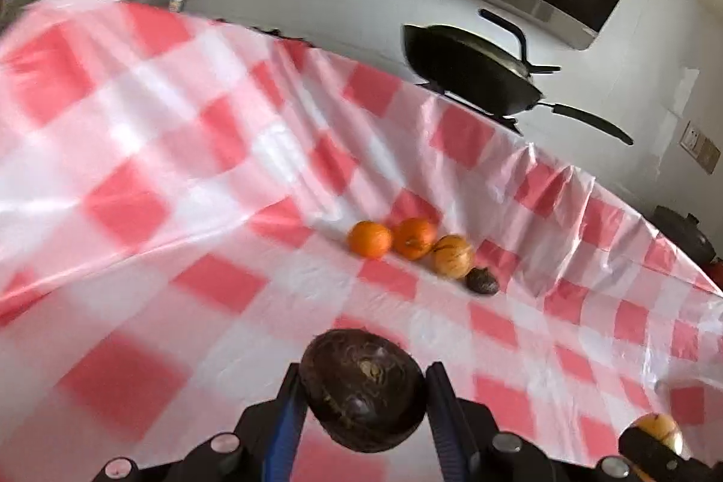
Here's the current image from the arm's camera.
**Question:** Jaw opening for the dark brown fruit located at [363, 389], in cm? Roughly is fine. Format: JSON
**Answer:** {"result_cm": 4}

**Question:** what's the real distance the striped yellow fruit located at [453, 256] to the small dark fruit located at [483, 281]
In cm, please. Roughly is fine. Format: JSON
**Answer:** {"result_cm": 5}

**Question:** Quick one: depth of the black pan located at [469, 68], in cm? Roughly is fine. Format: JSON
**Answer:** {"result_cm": 54}

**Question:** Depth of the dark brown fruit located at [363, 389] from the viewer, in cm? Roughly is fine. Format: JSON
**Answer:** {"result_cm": 11}

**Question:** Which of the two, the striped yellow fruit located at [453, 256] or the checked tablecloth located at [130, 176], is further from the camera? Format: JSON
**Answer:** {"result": "striped yellow fruit"}

